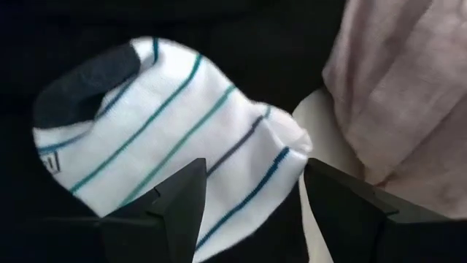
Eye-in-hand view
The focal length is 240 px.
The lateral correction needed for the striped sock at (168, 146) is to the left.
